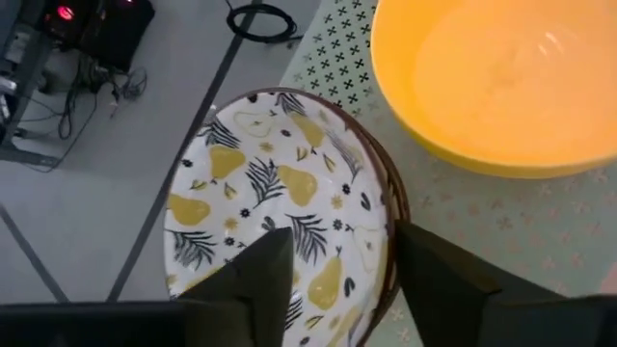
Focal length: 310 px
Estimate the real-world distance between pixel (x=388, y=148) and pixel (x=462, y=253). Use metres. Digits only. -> 0.12
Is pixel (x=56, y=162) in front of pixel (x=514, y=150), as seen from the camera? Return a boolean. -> False
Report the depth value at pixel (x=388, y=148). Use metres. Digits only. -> 0.19
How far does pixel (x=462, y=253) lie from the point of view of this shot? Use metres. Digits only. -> 0.08
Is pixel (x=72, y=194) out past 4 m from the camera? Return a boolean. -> False
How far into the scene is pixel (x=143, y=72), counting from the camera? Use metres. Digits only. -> 1.85
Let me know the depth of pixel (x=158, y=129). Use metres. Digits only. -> 1.71
